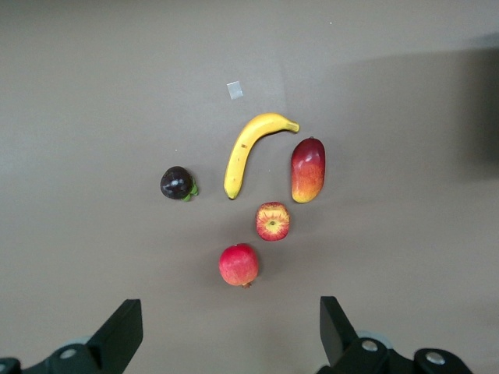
- How far off is the banana @ [266, 124] from the fingertips in each gripper direction?
- Right by 3.6 centimetres, up by 14.8 centimetres, forward by 40.3 centimetres
- How far across, left or right, is the apple @ [273, 214] from the jaws?
- Right by 4.8 centimetres
- camera to the red round fruit @ [238, 264] distance pls
- 56.3 centimetres
- if the hand moves 20 centimetres straight ahead, does it still fall short of the apple @ [273, 214]
Write 1 for yes and 0 for no.
- 1
